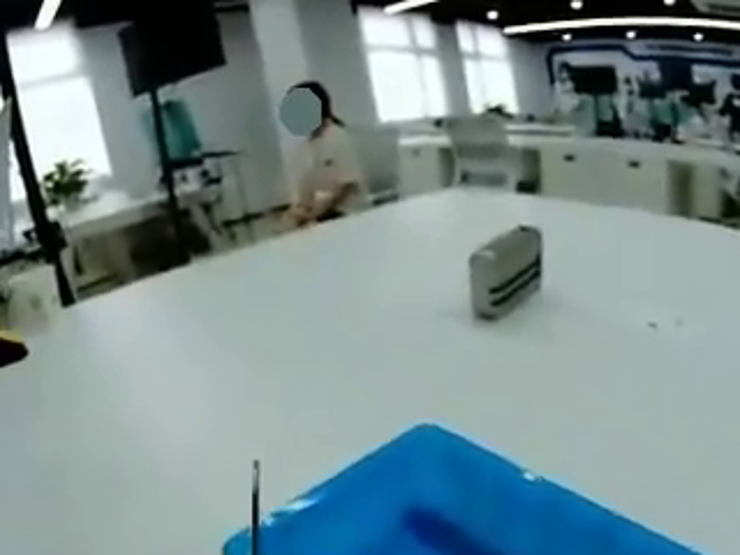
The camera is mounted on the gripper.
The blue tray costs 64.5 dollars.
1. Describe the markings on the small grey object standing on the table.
It has dark parallel stripes running along its side.
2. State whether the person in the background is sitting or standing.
Sitting down
3. How far is the point at column 433, row 61 from where the picture was taken? A rough figure will do. Answer in a sentence.
From the lens, the point at column 433, row 61 is about 5.8 meters away.
4. delta depth the point at column 38, row 334 vs the container seen at column 521, row 549? A rough figure will do. Answer in a sentence.
The difference in camera distance, the point at column 38, row 334 minus the container seen at column 521, row 549, is 0.4 meters.
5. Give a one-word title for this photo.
Office
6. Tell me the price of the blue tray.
The blue tray costs 64.5 dollars.
